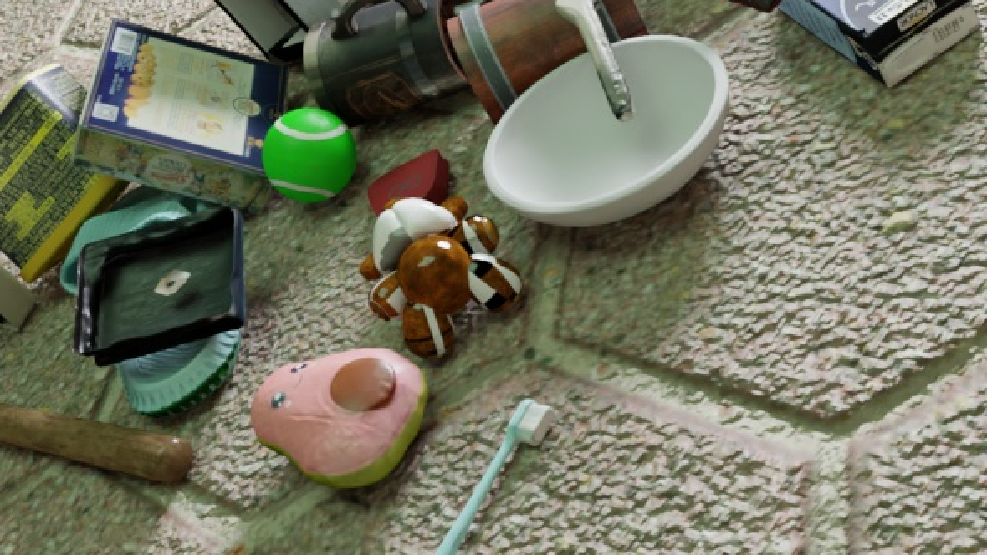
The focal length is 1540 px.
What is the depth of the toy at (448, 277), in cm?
90.4
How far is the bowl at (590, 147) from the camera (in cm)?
89.1
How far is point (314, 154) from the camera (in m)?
1.026
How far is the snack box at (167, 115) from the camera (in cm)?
113.7
